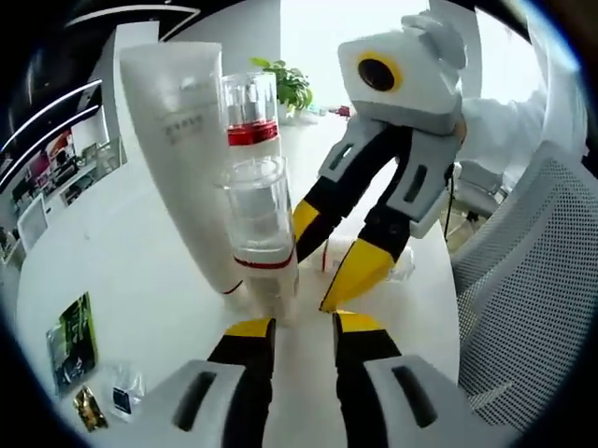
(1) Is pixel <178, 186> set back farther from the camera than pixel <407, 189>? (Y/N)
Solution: N
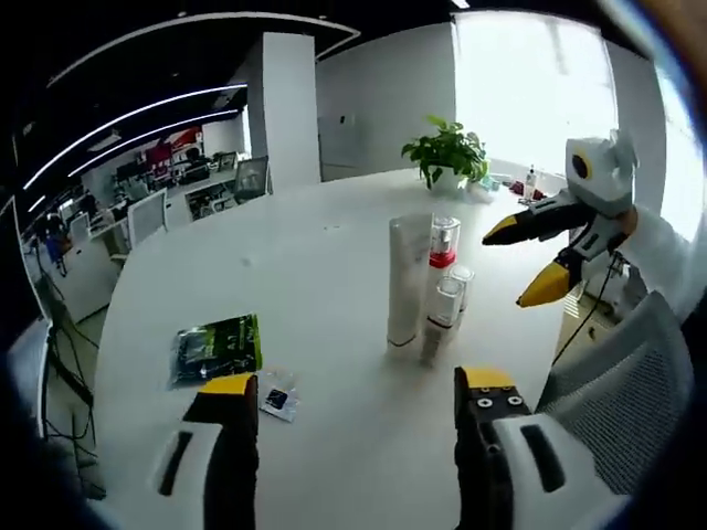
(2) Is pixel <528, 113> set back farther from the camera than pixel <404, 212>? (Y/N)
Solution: Y
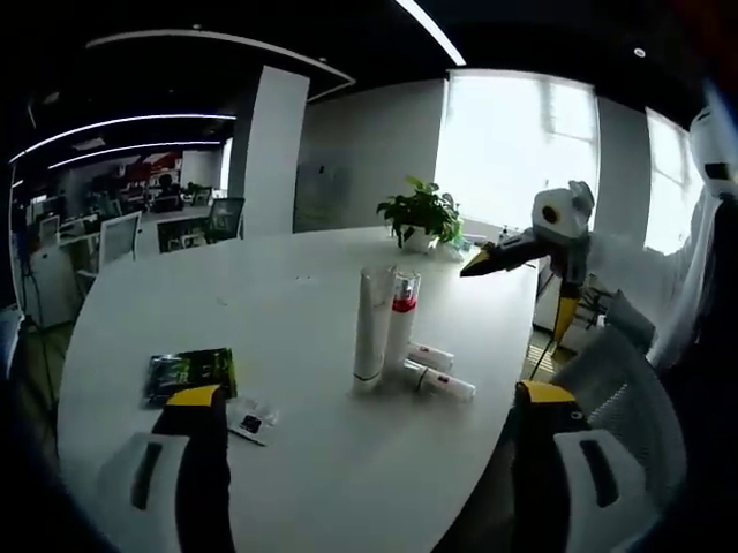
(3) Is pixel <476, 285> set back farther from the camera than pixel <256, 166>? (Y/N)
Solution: N
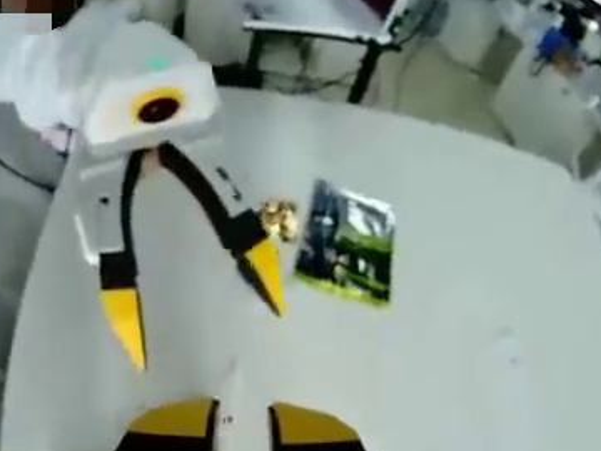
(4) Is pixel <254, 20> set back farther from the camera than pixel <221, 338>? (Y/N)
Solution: Y
